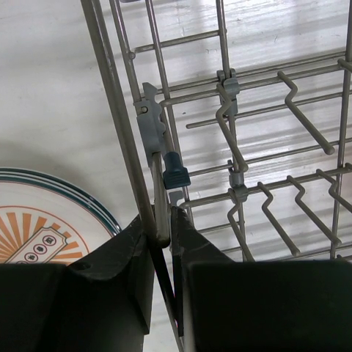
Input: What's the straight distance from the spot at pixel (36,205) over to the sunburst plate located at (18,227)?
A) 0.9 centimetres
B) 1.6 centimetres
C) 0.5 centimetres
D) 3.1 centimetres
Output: D
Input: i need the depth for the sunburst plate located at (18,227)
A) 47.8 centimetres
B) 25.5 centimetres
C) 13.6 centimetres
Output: B
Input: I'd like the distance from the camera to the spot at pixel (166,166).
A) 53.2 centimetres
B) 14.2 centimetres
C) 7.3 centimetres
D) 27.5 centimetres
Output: B
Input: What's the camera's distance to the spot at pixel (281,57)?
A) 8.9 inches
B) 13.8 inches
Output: A
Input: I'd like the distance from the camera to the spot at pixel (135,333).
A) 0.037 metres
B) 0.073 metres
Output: B
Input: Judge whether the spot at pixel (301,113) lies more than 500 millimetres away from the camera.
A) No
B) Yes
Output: A
